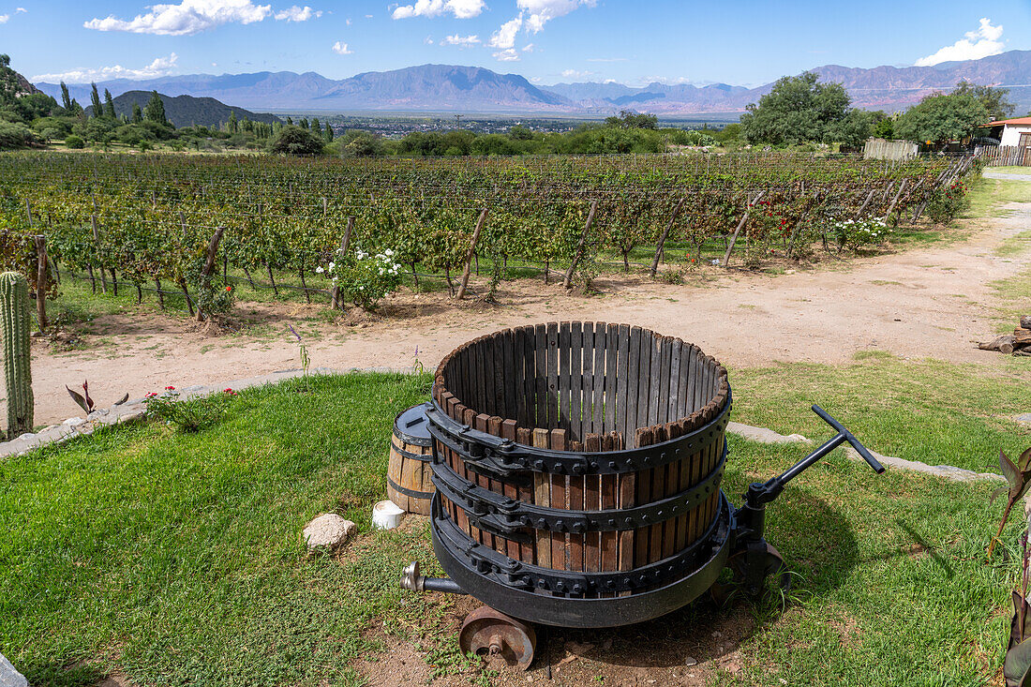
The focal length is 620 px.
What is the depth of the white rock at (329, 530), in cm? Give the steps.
Opposite edges: (306, 542), (355, 524)
Real size ≈ 35.6 cm
Size in the image = √((355 − 306)² + (542 − 524)²) = 52 px
Distance from the camera = focal length × real size ÷ size in the image = 620 × 35.6 ÷ 52 = 424.5 cm
